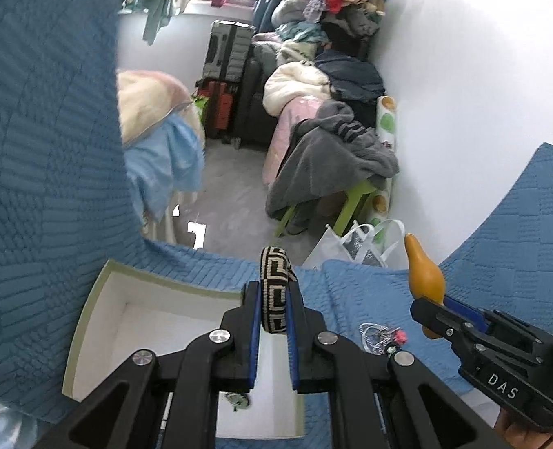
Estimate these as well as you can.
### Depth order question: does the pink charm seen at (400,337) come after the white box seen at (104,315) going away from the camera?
yes

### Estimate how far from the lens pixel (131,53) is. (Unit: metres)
That's 1.525 metres.

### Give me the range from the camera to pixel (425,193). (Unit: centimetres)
Somewhere near 80.0 centimetres.

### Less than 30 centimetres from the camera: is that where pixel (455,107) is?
no

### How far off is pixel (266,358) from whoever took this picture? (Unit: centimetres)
Around 32.9 centimetres.

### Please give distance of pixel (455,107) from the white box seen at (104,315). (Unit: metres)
1.080 metres or so.

